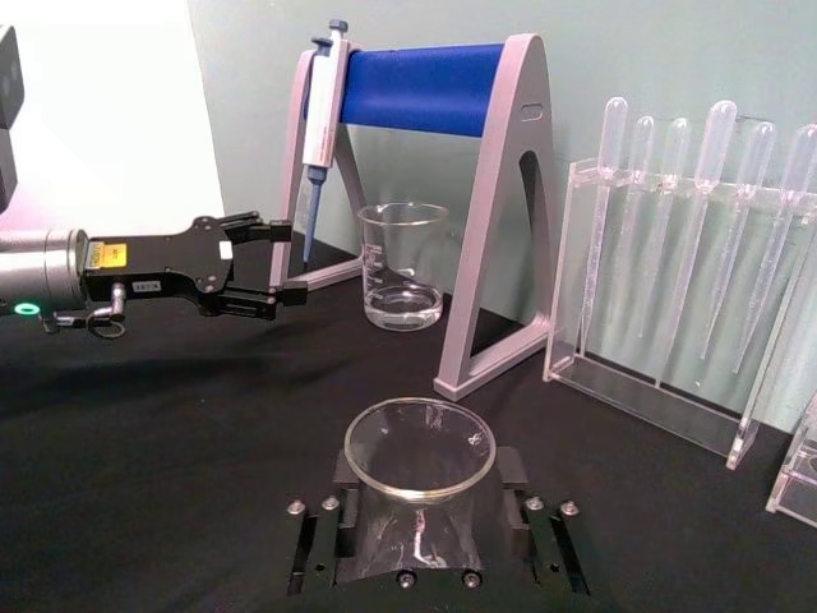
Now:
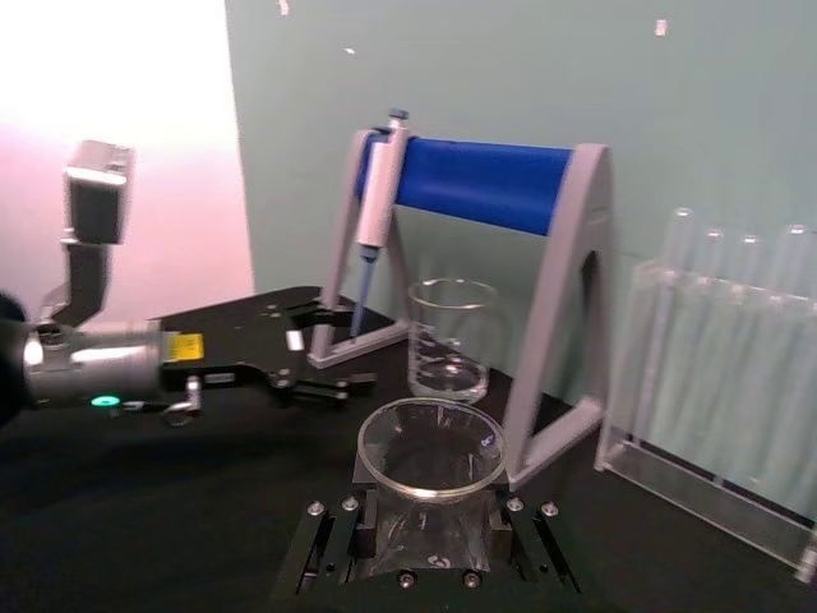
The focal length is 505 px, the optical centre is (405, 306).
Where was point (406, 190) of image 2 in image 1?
[350, 106]
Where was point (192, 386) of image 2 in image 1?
[115, 293]
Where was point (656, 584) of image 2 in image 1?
[586, 475]
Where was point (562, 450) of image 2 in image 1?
[509, 363]
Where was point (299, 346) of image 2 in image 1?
[230, 255]
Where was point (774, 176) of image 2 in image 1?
[711, 63]
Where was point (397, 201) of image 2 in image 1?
[342, 118]
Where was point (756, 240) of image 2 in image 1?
[686, 124]
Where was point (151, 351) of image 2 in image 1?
[69, 257]
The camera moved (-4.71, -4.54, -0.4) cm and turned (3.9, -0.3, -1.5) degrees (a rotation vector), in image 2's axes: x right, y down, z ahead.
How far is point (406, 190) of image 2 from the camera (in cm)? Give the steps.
In image 1: (350, 106)
Lens distortion: small
Without the rotation = (350, 106) rotated by (-3.9, 0.3, 1.5) degrees = (359, 144)
Parallax in x = 359 − 406 = -47 px
Pixels from centre = 359 − 405 = -46 px
Depth = (focal length × move right − pixels from centre × move ahead) / parallax = (505 × (-4.71) − (-46) × (-0.4)) / (-47) = (-2378.55 − 18.4) / (-47) = -2396.95 / (-47) = 51.0 cm
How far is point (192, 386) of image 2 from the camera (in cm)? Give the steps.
In image 1: (115, 293)
Lens distortion: small
Without the rotation = (115, 293) rotated by (-3.9, 0.3, 1.5) degrees = (118, 320)
Parallax in x = 118 − 192 = -74 px
Pixels from centre = 118 − 405 = -287 px
Depth = (focal length × move right − pixels from centre × move ahead) / parallax = (505 × (-4.71) − (-287) × (-0.4)) / (-74) = (-2378.55 − 114.8) / (-74) = -2493.35 / (-74) = 33.7 cm
